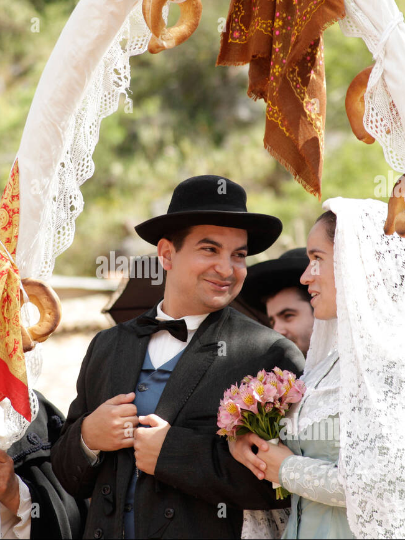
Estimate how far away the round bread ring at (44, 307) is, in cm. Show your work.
Endpoints: (30, 278), (30, 350)
True size ≈ 25.3 cm
Apparent size = 350 − 278 = 72 px
Focal length ≈ 850 px
Depth = focal length × true size / apparent size = 850 × 25.3 / 72 = 298.7 cm
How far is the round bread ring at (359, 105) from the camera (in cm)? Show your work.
Endpoints: (365, 67), (368, 144)
True size ≈ 23.5 cm
Apparent size = √((368 − 365)² + (144 − 67)²) = 77 px
Depth = focal length × true size / apparent size = 850 × 23.5 / 77 = 259.4 cm
